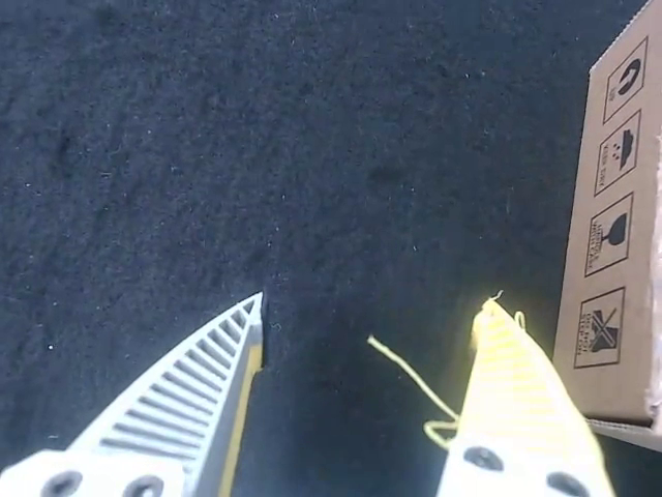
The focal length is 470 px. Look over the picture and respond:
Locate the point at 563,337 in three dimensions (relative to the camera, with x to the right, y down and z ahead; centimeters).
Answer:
(8.6, 3.3, 16.7)

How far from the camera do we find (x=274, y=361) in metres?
0.16

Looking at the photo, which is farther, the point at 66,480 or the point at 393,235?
the point at 393,235

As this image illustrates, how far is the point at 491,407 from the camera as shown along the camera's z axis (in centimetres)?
9.4

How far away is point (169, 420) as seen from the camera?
0.09m

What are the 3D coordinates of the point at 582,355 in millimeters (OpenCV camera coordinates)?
(84, 36, 151)

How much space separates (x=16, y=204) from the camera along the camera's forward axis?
177 mm

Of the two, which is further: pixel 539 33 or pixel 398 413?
pixel 539 33

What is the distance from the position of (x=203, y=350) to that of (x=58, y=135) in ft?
0.42

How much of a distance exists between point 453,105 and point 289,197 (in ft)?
0.27

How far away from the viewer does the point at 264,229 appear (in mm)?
178

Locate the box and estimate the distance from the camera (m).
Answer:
(621, 229), 0.152 m

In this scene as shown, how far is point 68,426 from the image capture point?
0.503ft

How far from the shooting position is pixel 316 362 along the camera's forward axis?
163 millimetres

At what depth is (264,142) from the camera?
19.0 cm

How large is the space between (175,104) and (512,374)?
16.0 cm

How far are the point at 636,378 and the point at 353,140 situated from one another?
125 mm
